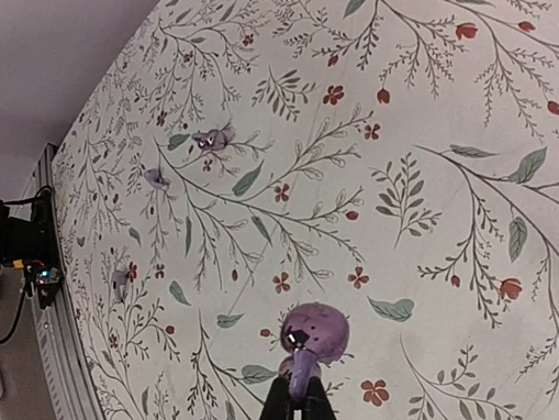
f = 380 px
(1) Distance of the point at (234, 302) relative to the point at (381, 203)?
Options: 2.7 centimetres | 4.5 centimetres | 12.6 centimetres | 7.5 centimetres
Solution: 12.6 centimetres
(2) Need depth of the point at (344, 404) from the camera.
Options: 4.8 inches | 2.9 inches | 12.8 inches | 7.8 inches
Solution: 7.8 inches
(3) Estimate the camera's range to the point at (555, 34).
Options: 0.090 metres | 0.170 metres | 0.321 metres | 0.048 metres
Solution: 0.170 metres
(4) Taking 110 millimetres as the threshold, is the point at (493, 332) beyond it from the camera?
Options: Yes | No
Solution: Yes
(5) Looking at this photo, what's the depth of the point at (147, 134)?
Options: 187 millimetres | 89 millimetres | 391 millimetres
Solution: 391 millimetres
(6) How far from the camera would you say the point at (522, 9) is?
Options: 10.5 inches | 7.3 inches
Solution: 7.3 inches
